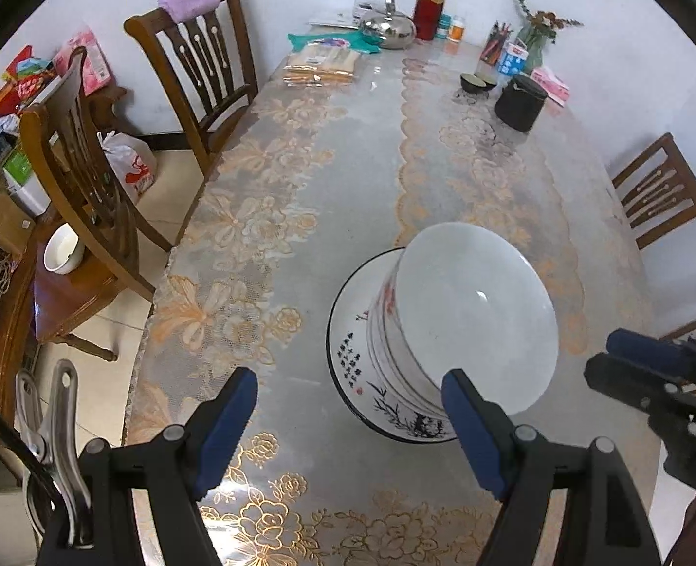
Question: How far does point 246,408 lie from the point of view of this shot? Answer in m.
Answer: 0.100 metres.

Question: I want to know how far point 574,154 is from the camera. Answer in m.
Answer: It's roughly 0.500 metres from the lens.

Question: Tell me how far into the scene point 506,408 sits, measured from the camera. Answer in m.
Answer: About 0.131 metres from the camera.

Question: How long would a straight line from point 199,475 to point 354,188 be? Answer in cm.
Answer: About 35.3 centimetres, straight-line.

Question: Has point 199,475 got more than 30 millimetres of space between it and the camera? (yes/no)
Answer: Yes.

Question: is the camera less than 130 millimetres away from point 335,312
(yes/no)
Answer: No.

